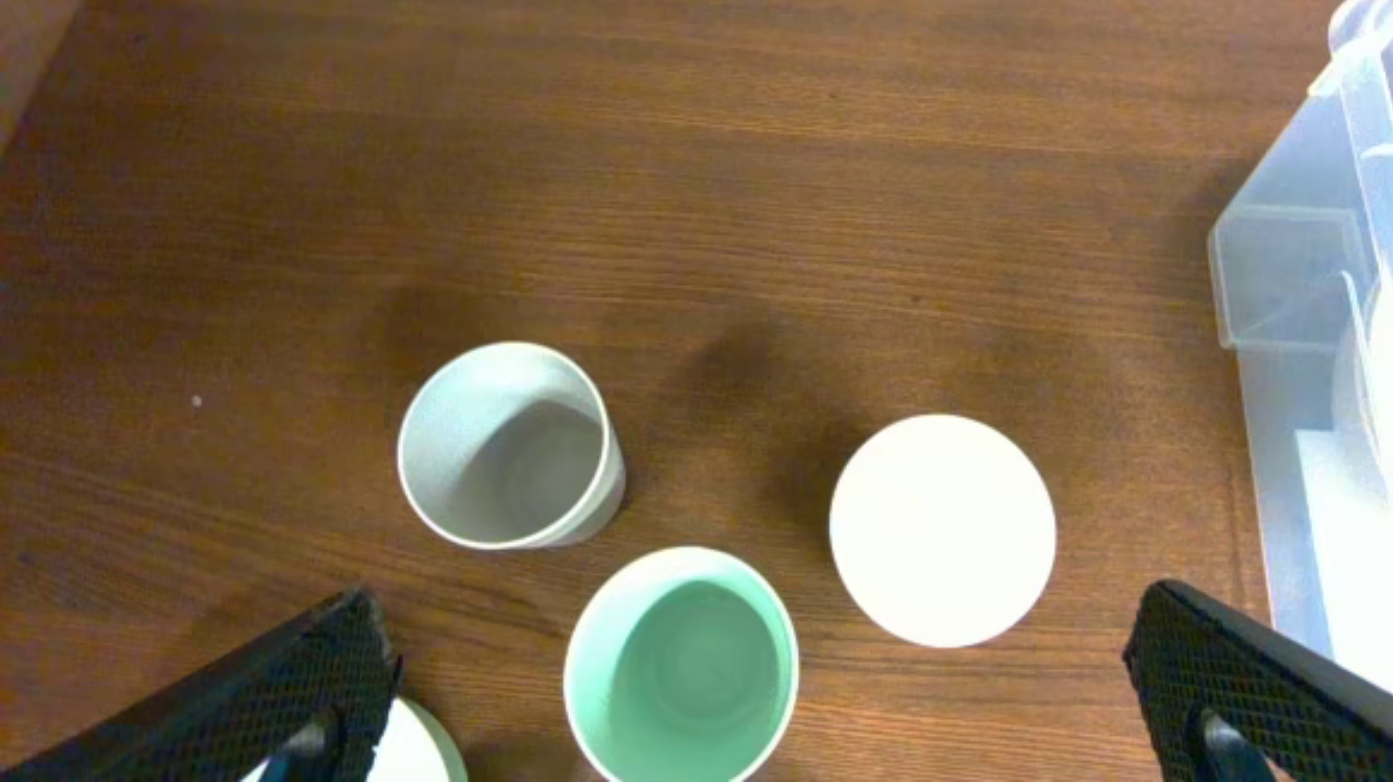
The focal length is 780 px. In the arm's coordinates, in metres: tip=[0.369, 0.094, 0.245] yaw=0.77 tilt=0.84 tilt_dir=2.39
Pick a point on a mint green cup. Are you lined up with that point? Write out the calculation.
Mint green cup: at (684, 648)
Spot straight below the gripper: (793, 650)
Error right in the image ≈ -0.049 m
Error up in the image ≈ 0.001 m
Image right, in the arm's axes = (cos(yaw), sin(yaw)) = (cos(0.77), sin(0.77)) = (0.718, 0.696)
Image up, in the arm's axes = (-sin(yaw), cos(yaw)) = (-0.696, 0.718)
Move = error right × image right + error up × image up = -0.049 × (0.718, 0.696) + 0.001 × (-0.696, 0.718) = (-0.036, -0.033) m
New position = tip + move = (0.369, 0.094) + (-0.036, -0.033) = (0.333, 0.061) m
Length of the move = √((-0.036)² + (-0.033)²) = 0.049 m
Lined up (within 0.02 m)? 0.049 ≥ 0.02, so no
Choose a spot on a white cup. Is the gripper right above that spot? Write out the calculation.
White cup: at (509, 442)
Spot straight below the gripper: (793, 650)
Error right in the image ≈ -0.131 m
Error up in the image ≈ 0.089 m
Image right, in the arm's axes = (cos(yaw), sin(yaw)) = (cos(0.77), sin(0.77)) = (0.718, 0.696)
Image up, in the arm's axes = (-sin(yaw), cos(yaw)) = (-0.696, 0.718)
Move = error right × image right + error up × image up = -0.131 × (0.718, 0.696) + 0.089 × (-0.696, 0.718) = (-0.156, -0.027) m
New position = tip + move = (0.369, 0.094) + (-0.156, -0.027) = (0.213, 0.067) m
Length of the move = √((-0.156)² + (-0.027)²) = 0.158 m
Lined up (within 0.02 m)? 0.158 ≥ 0.02, so no
